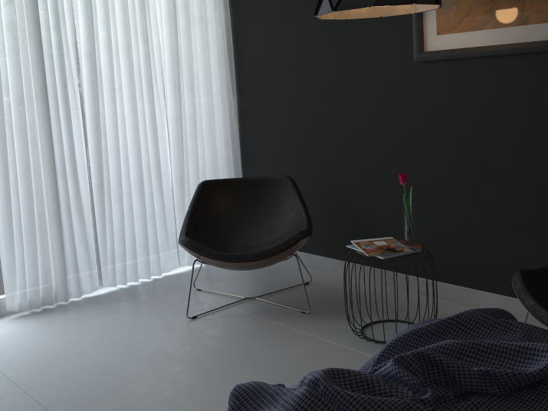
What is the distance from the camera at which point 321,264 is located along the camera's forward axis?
457cm

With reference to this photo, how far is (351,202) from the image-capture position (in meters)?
4.28

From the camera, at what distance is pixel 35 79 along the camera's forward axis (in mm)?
3973

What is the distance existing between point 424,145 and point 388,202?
441 mm

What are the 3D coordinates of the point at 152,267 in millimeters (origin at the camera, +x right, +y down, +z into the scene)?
(-832, 423, 4645)

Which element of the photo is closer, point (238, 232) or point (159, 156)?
point (238, 232)

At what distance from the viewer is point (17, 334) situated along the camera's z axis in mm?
3715

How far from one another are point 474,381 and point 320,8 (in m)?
2.00

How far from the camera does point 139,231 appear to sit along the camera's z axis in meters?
4.54

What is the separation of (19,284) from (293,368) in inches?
74.2

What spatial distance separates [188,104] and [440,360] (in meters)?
3.44

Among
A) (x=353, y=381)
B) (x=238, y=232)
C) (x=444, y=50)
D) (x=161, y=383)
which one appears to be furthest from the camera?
(x=238, y=232)

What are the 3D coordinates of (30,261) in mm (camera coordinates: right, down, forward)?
(-1471, 335, 4052)

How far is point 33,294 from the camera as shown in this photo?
4.08 m

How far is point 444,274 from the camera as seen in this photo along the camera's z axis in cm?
385

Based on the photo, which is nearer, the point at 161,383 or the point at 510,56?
the point at 161,383

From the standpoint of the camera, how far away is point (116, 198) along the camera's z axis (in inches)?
173

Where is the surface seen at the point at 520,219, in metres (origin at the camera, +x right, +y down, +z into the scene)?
(1.23, 0.07, 3.44)

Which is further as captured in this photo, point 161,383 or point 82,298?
point 82,298

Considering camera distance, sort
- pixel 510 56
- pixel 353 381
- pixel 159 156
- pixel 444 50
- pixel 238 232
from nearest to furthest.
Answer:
pixel 353 381 < pixel 510 56 < pixel 444 50 < pixel 238 232 < pixel 159 156

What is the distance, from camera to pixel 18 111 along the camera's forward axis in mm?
3903

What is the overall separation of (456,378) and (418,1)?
1.85 m

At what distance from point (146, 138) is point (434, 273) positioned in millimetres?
2024
